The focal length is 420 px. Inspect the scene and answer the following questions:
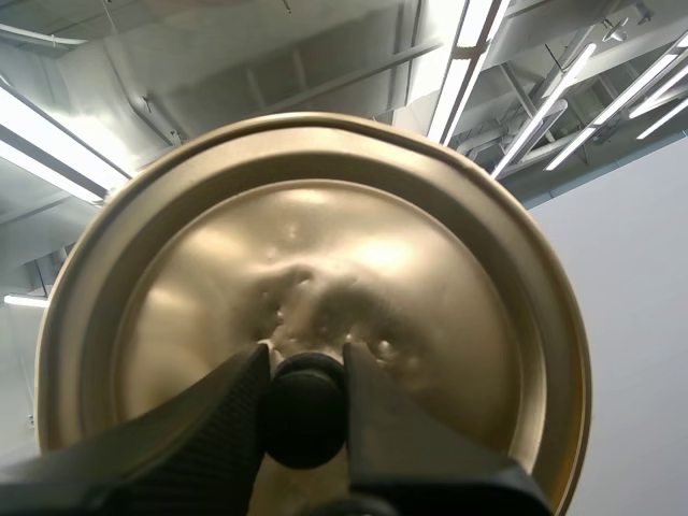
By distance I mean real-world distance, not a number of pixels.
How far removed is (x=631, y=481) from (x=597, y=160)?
16.970 ft

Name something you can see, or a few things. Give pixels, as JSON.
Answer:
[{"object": "lid", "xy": [323, 247]}]

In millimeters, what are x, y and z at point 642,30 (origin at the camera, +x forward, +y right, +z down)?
(2914, 2044, -1594)

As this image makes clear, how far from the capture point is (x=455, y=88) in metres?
1.311

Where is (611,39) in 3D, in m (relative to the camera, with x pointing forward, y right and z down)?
(2.946, 1.848, -1.553)

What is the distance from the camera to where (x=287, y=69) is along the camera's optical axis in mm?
2151

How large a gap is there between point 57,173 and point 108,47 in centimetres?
85.6

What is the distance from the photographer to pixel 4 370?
2.973 m

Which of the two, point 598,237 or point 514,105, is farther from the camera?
point 514,105

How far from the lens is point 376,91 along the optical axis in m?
2.485

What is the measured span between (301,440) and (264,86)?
232.9 cm

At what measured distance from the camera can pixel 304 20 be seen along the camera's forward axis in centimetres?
195.3

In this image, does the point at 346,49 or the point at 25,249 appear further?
the point at 25,249

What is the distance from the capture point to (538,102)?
3.584 metres

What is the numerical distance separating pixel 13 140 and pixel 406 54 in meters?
1.857

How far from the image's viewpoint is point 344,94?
2.426m

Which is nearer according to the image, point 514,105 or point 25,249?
point 25,249

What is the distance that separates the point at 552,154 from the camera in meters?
4.665
